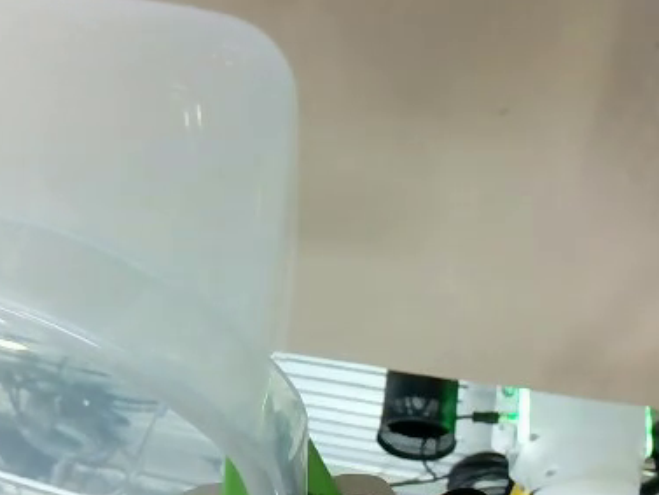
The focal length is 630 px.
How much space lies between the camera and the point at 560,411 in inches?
21.93

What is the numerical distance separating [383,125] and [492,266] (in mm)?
113

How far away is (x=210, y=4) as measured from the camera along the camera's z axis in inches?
10.78

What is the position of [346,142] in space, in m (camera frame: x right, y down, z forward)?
(0.010, -0.054, 0.325)

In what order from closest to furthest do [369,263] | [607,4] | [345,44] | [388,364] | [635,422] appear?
[607,4], [345,44], [369,263], [388,364], [635,422]

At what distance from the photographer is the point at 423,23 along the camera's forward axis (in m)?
0.274

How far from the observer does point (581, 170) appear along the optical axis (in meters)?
0.312

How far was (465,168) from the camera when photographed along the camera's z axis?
325mm

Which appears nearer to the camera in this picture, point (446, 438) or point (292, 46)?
point (292, 46)

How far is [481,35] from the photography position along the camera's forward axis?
27.3 centimetres

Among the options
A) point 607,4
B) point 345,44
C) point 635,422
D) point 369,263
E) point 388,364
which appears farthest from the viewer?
point 635,422

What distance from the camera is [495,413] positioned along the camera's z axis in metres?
0.630

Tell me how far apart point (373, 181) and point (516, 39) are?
4.33 inches

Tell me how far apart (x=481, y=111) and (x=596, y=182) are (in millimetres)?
76

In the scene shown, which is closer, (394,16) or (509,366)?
(394,16)

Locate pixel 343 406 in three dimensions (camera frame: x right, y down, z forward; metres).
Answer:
(0.019, 0.190, 0.748)

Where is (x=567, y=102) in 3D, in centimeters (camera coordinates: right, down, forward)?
(11.5, -7.1, 28.8)

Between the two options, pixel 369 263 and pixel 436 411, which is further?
pixel 436 411

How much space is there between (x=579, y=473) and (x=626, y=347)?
0.555ft

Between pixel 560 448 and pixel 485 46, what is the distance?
39.8 centimetres

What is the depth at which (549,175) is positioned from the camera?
0.319 metres

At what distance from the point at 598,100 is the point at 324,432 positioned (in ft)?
2.027

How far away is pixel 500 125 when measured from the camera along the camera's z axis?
304 mm
